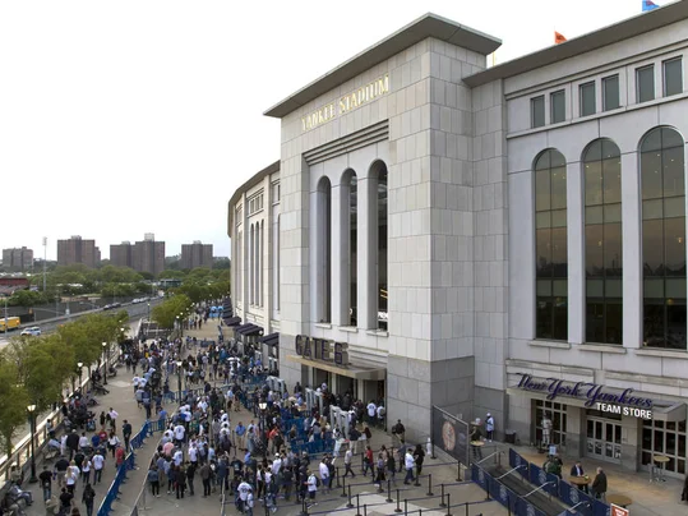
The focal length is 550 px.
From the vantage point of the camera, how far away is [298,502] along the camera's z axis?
19.4 metres

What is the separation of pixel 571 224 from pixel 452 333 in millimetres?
7261

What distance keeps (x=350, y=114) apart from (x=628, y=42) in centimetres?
1427

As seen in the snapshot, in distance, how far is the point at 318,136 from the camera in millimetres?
33888

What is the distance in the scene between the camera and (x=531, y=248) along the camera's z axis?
2541cm

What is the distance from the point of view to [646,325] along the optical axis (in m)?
21.7

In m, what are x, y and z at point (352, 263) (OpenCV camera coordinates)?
(0.53, 0.35, 33.07)

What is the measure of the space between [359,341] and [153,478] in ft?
46.7

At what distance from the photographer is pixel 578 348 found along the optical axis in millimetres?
23460

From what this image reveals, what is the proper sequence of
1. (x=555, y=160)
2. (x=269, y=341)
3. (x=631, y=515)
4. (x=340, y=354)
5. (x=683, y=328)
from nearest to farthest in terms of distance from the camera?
1. (x=631, y=515)
2. (x=683, y=328)
3. (x=555, y=160)
4. (x=340, y=354)
5. (x=269, y=341)

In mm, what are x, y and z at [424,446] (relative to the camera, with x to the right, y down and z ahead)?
(3616, 8476, 24737)

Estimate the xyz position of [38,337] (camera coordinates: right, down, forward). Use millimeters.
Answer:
(-19321, 5050, 34471)

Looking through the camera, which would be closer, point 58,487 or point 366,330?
point 58,487

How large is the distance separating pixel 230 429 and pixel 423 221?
45.1 feet

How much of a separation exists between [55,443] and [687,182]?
28110 millimetres

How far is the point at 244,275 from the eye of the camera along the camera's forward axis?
65.7 metres

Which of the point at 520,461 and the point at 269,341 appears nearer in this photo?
the point at 520,461

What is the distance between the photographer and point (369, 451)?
21202 mm

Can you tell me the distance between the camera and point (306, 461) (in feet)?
66.0

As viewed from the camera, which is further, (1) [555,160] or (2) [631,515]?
(1) [555,160]

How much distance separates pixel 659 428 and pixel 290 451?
14.2 metres

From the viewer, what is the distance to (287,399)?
3305 centimetres

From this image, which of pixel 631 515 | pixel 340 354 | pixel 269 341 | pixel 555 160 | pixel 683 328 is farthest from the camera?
pixel 269 341
